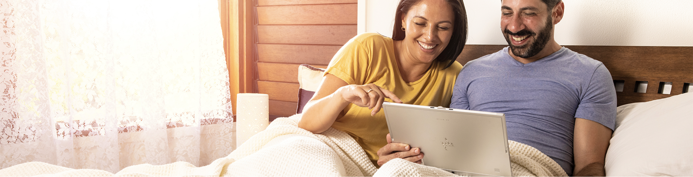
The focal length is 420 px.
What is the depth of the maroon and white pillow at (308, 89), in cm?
179.2
